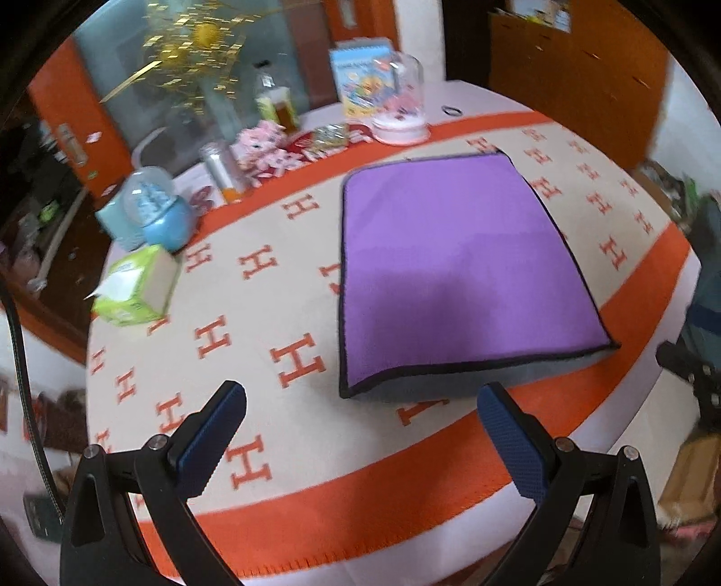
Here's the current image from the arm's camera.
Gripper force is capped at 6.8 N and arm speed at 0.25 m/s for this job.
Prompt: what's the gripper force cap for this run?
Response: 6.8 N

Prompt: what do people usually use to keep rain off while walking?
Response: an umbrella

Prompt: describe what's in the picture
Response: A two-fingered gripper reaches over a table covered with an H-patterned orange and cream cloth, with a cloth spread in the middle and assorted small items along the far edge.

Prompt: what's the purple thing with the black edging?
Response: It's a cloth, like a small towel, lying on the table.

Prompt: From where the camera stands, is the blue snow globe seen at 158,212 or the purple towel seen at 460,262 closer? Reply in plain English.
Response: Of the blue snow globe seen at 158,212 and the purple towel seen at 460,262, the camera is closer to the purple towel.

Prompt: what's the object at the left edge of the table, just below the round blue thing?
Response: It's a green and white tissue box with a tissue sticking out.

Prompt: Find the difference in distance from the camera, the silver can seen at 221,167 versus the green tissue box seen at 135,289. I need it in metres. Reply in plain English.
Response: The silver can seen at 221,167 is farther from the camera than the green tissue box seen at 135,289 by 0.084 metres.

